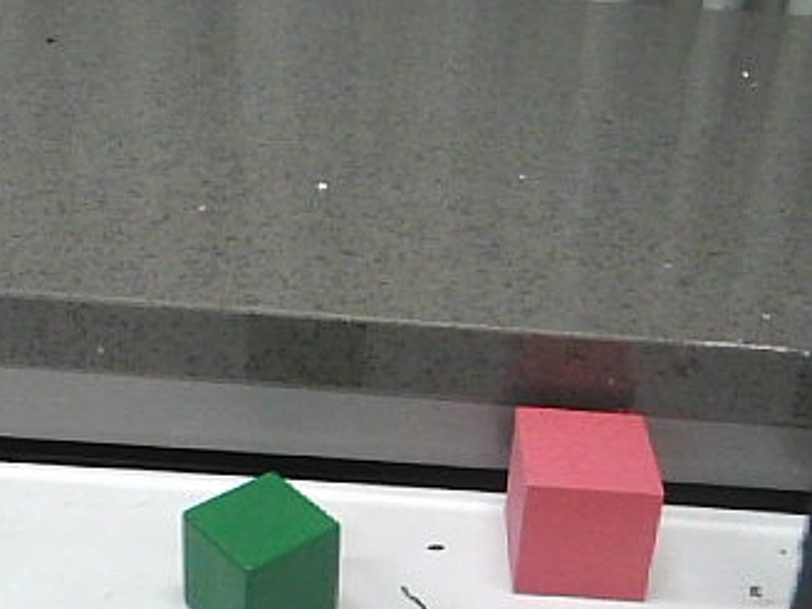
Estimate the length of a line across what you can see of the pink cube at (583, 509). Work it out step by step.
Physical span ≈ 8.0 cm
Edge pixels: (578, 594), (590, 413)
Apparent span = √((590 − 578)² + (594 − 413)²) = 181 px
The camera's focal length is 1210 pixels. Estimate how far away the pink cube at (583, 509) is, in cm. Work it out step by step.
Distance = focal length × physical span / apparent span = 1210 × 8.0 / 181 = 53.5 cm
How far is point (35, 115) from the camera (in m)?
0.776
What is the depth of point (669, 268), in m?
0.629
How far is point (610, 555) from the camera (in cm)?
53.1
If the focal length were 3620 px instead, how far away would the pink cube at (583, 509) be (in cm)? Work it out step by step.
Distance = focal length × physical span / apparent span = 3620 × 8.0 / 181 = 160.0 cm
